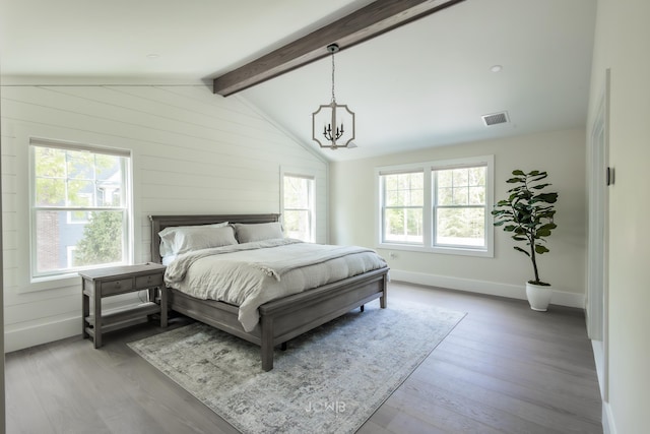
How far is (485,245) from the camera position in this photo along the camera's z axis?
487 cm

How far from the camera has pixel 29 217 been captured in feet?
9.98

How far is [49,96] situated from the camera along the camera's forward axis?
3.16m

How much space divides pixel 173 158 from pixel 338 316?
2.90m

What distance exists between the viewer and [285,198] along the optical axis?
5.91 meters

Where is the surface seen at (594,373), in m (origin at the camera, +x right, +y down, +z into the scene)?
(2.15, 1.25, 2.55)

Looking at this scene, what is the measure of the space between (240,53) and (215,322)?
9.69 ft

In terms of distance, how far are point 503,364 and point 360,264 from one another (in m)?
1.62

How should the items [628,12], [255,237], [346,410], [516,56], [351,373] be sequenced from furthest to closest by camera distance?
[255,237] → [516,56] → [351,373] → [346,410] → [628,12]

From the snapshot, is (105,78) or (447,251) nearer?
(105,78)

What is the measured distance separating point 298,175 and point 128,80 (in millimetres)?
3054

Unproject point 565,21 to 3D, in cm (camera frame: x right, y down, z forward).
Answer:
(207, -168, 276)

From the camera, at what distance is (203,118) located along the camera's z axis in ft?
14.9

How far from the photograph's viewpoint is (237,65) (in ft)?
13.6

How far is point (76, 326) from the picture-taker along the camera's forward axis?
3340 millimetres

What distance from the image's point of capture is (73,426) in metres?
1.96

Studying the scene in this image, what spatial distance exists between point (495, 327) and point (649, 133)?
290cm

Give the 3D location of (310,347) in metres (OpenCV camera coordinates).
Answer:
(-0.14, 1.22, 3.01)

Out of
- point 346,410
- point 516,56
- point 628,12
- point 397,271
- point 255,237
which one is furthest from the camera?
point 397,271

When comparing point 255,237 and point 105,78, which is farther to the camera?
point 255,237

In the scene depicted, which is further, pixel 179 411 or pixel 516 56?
pixel 516 56

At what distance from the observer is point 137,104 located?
383 centimetres

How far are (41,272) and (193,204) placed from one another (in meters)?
1.74
